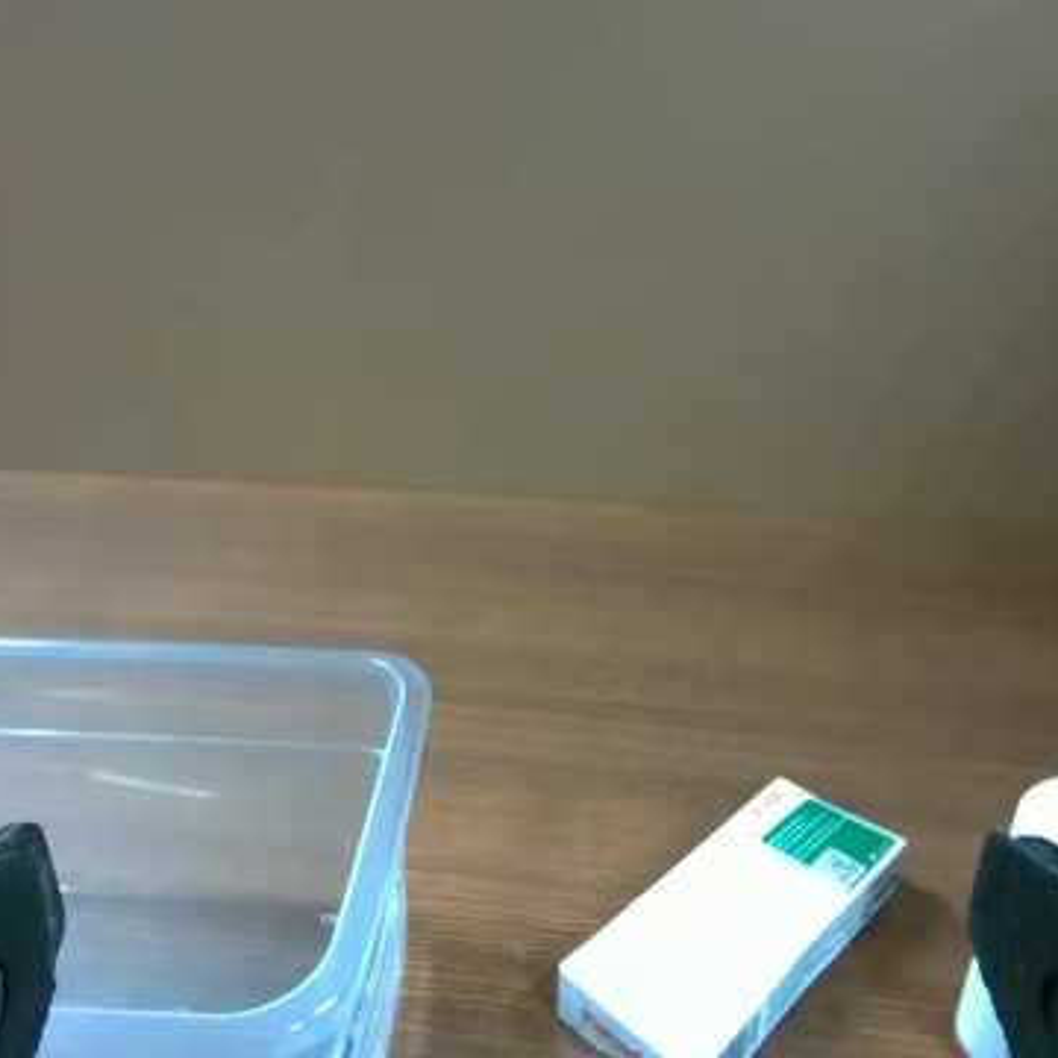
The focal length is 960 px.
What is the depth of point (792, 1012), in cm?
29.2
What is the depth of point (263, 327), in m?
0.615
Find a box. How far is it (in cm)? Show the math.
Position in the image: (689, 974)
Edge pixels: (676, 864), (793, 1000)
Span in the image = sqrt((793 - 676)^2 + (1000 - 864)^2) = 179 px
Physical span: about 5.2 cm
Distance from the camera = focal length * physical span / span in the image = 960 * 5.2 / 179 = 27.9 cm
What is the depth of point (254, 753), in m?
0.298
